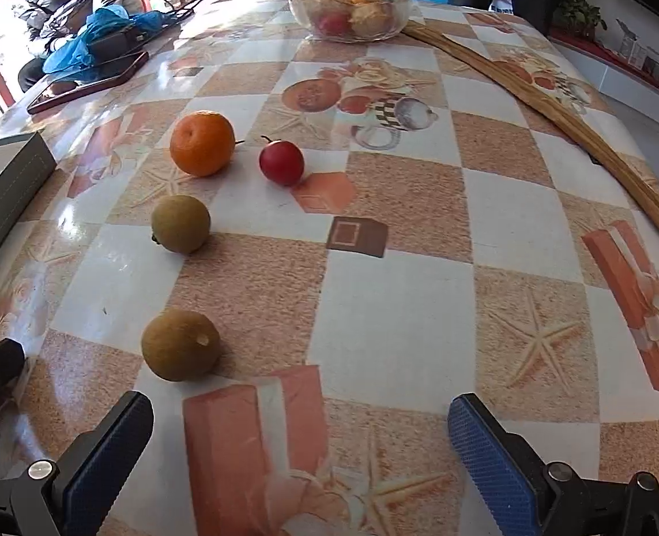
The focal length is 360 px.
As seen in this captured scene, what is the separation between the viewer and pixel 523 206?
0.533 feet

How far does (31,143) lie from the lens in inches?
6.83

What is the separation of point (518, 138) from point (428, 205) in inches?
3.98

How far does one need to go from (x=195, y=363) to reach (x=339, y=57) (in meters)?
0.270

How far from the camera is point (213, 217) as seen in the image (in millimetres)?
162

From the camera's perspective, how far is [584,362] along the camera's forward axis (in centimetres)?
11.5

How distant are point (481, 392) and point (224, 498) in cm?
9.4

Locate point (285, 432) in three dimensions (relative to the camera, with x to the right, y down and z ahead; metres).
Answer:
(-0.014, 0.053, 0.107)

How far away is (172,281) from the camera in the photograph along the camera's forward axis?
0.141m

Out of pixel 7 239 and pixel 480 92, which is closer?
pixel 7 239

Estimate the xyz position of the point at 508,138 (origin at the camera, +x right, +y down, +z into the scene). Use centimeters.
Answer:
(11.5, -8.3, 19.7)

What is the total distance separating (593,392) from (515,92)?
22.3 cm

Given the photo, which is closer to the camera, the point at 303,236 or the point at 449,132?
the point at 303,236

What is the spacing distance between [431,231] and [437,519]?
0.115 metres

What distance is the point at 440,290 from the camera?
136 mm

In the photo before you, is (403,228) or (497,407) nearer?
(497,407)

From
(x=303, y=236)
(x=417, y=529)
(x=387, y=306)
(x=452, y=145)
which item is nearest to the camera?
(x=417, y=529)

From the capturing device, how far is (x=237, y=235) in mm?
154

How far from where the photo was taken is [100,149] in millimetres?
206

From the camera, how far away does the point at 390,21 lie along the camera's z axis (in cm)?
26.1

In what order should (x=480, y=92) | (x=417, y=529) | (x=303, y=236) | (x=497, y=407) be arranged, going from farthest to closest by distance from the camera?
(x=480, y=92)
(x=303, y=236)
(x=497, y=407)
(x=417, y=529)

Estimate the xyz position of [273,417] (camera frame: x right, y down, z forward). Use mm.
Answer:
(-18, 49, 110)
